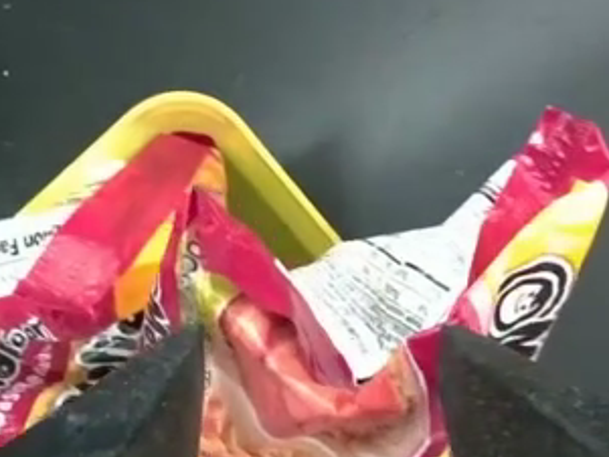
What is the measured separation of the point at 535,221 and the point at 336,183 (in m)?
0.124

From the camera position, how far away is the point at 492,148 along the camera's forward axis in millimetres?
254

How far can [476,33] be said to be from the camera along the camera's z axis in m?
0.245

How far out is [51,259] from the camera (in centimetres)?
12.0

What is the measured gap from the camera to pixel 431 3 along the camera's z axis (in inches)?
9.45

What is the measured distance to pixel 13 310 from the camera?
12.0 centimetres

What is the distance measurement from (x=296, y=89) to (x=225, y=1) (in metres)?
0.039

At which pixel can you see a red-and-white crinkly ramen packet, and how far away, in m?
(421, 306), 0.121 m

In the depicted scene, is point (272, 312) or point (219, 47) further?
point (219, 47)

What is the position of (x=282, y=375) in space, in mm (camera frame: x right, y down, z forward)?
(-4, 26, 117)

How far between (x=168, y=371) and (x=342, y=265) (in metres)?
0.054

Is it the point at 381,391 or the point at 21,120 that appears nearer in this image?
the point at 381,391

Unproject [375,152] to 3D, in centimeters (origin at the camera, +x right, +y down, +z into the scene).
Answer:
(2.6, -2.8, 24.4)

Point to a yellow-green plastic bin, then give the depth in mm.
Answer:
[255, 174], 164 mm

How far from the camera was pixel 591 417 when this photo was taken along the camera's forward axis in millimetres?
74

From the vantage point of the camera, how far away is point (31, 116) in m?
0.216

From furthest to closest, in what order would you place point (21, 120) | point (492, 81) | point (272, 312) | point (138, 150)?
point (492, 81), point (21, 120), point (138, 150), point (272, 312)

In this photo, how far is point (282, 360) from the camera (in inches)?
4.64

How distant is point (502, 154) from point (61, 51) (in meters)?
0.165
